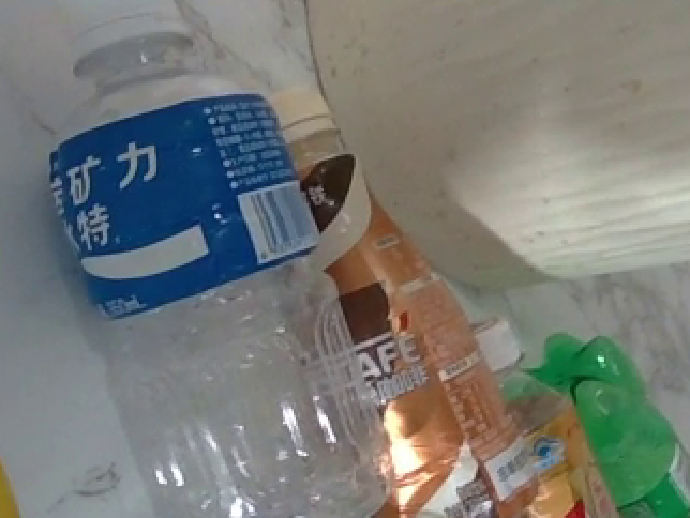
In the real world, how wide is the blue label at <181, 202>? Answer: 5.8 cm
What's the distance between the blue label at <181, 202> and the green bottle at <652, 476>? Answer: 27.9 cm
Which object lies further away from the lens, the blue label at <181, 202> or the green bottle? Answer: The green bottle
